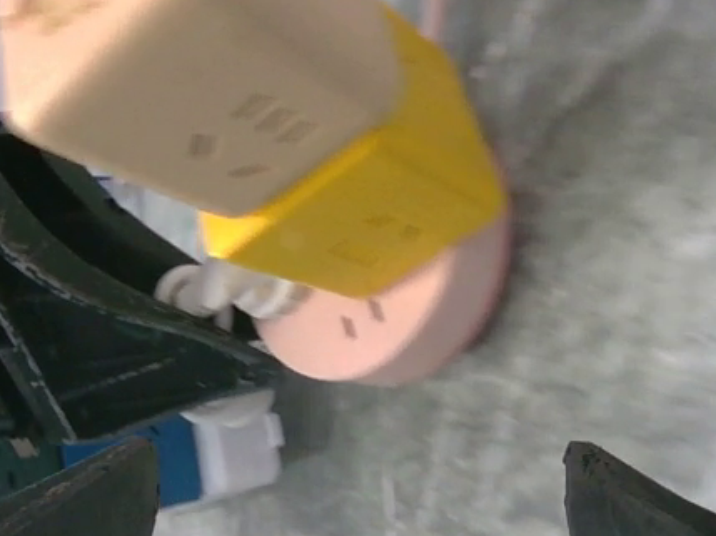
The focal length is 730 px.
Right now, the yellow cube adapter at [406, 191] is 6.6 cm from the gripper tips.
